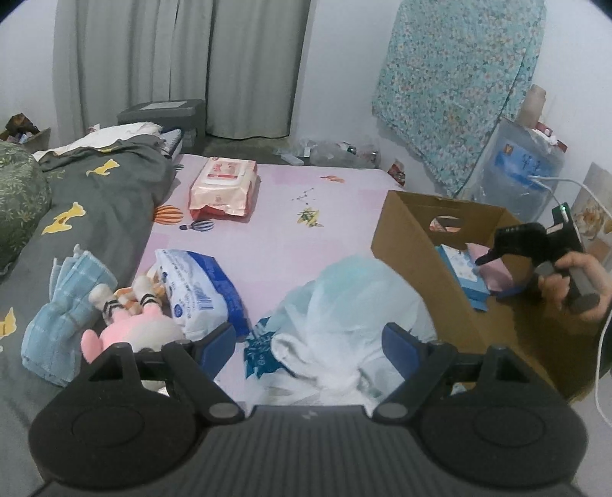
(1) Quick one: the grey box at (164, 115) or the red-and-white wipes pack at (223, 187), which is farther out from the camera? Answer in a sentence.
Solution: It would be the grey box.
(2) Quick one: the floral cloth at (459, 83) or the pink plush toy at (134, 321), which is farther out from the camera? Answer in a sentence.
Solution: It would be the floral cloth.
(3) Quick one: the pink bed sheet at (306, 244) or the blue-and-white tissue pack at (198, 290), which is farther out from the camera? Answer in a sentence.
Solution: It would be the pink bed sheet.
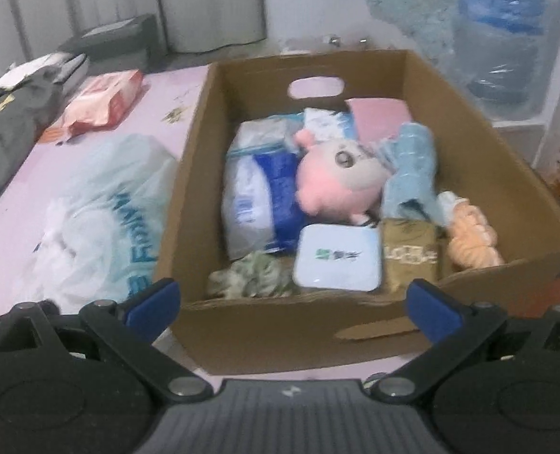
(4) Quick one: the blue cloth at (411, 166) or the white tissue pack at (337, 258), which is farther out from the camera? Answer in a sentence.
Solution: It would be the blue cloth.
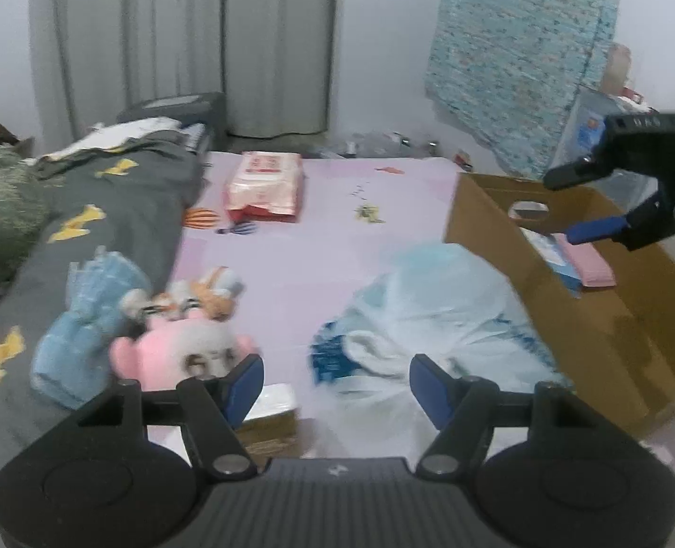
(5) Quick one: the tissue pack at (265, 188) or the pale blue plastic bag at (438, 306), which is farther out from the camera? Answer in a sentence.
Solution: It would be the tissue pack.
